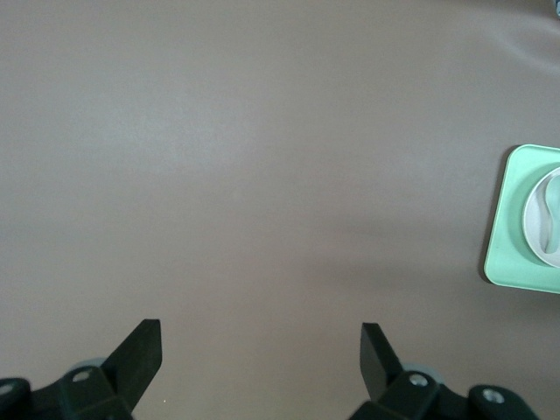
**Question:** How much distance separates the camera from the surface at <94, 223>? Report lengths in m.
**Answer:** 0.623 meters

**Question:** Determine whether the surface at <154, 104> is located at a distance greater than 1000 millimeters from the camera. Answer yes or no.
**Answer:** No

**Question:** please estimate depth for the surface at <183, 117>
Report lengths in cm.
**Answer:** 60.6 centimeters

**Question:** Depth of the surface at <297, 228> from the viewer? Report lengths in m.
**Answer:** 0.629 meters

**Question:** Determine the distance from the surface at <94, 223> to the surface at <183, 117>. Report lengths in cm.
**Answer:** 25.5 centimeters

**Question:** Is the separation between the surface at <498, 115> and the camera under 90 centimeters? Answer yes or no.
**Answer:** Yes

